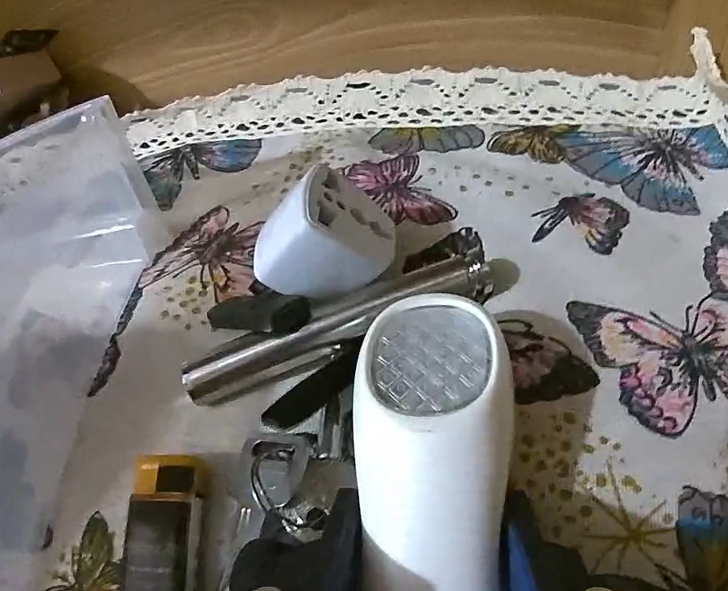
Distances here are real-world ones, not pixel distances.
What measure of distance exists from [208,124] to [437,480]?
0.788 ft

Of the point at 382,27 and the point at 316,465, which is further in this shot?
the point at 382,27

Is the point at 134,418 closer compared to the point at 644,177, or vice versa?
the point at 134,418

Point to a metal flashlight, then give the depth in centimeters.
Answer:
[312, 338], 15.1 centimeters

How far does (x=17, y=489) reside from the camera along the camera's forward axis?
0.465 feet

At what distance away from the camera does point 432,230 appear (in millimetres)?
190

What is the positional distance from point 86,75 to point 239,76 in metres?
0.131

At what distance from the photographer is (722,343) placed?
134mm

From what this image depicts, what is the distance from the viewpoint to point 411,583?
85 mm

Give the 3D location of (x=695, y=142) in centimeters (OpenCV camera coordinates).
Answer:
(15.3, -8.2, 19.4)

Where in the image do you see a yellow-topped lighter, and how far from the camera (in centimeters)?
[163,543], 11.6 centimeters

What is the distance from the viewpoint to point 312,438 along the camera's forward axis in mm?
138

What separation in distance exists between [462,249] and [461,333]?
0.239 ft

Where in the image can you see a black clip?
(259, 313)

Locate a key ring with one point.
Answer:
(272, 472)

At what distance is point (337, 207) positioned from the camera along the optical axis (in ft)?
0.505

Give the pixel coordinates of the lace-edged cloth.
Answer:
[682,239]

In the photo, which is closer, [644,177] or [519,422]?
[519,422]

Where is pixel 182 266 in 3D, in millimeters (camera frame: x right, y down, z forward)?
(-76, -14, 201)

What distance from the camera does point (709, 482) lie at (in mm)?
105

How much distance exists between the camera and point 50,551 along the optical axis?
0.124m

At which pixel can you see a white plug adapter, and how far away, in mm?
[319,239], 143 mm

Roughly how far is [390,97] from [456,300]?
16.1 cm
